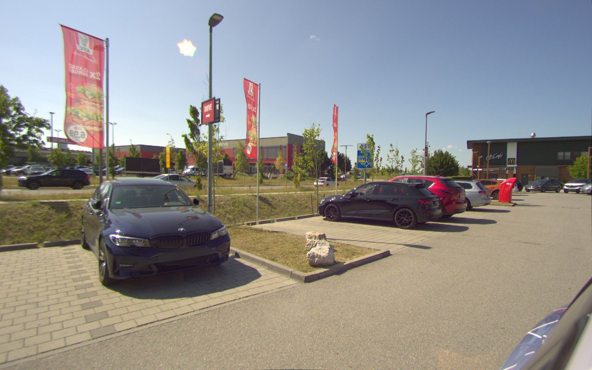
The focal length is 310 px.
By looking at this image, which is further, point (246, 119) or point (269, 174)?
point (269, 174)

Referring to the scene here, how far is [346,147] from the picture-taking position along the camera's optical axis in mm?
55809

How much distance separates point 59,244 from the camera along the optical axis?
22.0 feet

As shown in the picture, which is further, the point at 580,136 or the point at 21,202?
the point at 580,136

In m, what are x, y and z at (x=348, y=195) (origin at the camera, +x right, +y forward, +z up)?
(1.96, 10.69, -0.47)

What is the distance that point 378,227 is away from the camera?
369 inches

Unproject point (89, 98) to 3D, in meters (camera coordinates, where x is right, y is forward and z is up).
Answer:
(-7.34, 11.09, 2.91)

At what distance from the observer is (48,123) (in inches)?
381

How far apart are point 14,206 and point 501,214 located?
19947mm

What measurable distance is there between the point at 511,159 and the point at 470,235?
69.0 metres

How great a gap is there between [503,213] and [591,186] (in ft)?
85.0

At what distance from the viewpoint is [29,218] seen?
39.0ft

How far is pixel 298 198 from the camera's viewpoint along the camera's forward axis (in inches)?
886

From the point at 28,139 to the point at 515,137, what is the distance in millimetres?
74901

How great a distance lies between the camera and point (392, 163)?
2984cm

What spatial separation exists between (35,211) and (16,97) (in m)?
5.28

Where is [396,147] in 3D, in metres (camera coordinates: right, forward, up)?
(10.11, 29.51, 3.14)

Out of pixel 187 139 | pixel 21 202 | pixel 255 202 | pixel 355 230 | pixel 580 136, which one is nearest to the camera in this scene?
pixel 355 230

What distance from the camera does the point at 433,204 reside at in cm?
922

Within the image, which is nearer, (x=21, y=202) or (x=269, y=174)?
(x=21, y=202)

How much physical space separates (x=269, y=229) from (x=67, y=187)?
27.7 meters

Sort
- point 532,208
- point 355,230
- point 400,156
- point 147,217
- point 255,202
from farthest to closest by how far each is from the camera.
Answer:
point 400,156, point 255,202, point 532,208, point 355,230, point 147,217

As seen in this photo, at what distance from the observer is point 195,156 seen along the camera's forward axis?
2235cm
